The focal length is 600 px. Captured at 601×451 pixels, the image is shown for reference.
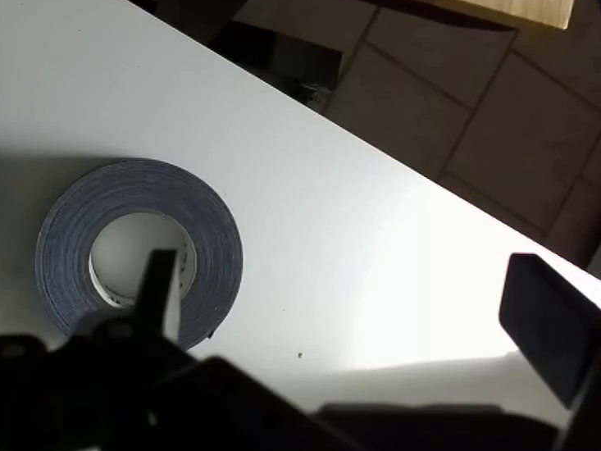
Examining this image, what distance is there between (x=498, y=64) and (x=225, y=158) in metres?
1.10

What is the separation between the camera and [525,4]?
0.56 meters

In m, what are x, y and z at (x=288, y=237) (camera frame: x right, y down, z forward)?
(-0.011, 0.010, 0.516)

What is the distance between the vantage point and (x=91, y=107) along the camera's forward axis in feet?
1.51

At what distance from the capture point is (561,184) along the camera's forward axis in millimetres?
1500

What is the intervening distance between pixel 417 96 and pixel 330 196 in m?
0.93

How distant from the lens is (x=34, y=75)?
1.460ft

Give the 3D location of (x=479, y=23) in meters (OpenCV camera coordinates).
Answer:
(0.173, -0.199, 0.612)

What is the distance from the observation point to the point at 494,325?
0.59 meters

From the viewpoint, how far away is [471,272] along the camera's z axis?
57.1 cm

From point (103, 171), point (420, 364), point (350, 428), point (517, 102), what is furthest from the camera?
point (517, 102)

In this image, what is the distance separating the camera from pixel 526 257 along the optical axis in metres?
0.16

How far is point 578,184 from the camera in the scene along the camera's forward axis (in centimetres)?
151.2

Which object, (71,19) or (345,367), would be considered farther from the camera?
(345,367)

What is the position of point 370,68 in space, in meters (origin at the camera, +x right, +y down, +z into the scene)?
(0.150, -0.346, 1.343)

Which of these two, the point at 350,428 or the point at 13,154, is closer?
the point at 350,428

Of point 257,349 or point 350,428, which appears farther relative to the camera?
point 257,349

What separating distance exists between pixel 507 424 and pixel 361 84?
1.29m

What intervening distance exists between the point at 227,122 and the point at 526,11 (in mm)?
287

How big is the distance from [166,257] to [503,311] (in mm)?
91

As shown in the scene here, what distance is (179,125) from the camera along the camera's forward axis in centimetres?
48.1

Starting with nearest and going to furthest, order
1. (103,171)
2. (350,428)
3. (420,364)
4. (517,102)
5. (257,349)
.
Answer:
1. (350,428)
2. (103,171)
3. (257,349)
4. (420,364)
5. (517,102)

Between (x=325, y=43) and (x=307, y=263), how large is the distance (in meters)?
0.90
